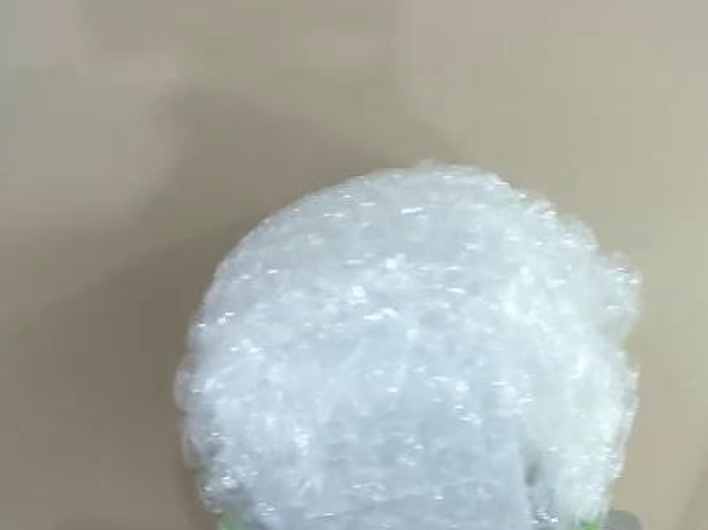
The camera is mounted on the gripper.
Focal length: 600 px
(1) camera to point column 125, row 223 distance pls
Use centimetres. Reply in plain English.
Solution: The camera is separated from point column 125, row 223 by 14.3 centimetres.
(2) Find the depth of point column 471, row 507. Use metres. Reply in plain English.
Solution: The distance between the lens and point column 471, row 507 is 0.096 metres.
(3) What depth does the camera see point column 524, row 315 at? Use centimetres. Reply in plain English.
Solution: The camera is separated from point column 524, row 315 by 10.1 centimetres.
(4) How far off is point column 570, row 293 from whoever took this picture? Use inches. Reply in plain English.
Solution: The z-distance from the camera to point column 570, row 293 is 4.2 inches.
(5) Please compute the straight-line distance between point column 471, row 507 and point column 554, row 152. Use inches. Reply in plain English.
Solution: distance from point column 471, row 507 to point column 554, row 152 is roughly 4.5 inches
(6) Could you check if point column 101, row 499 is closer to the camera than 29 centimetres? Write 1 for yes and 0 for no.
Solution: 1
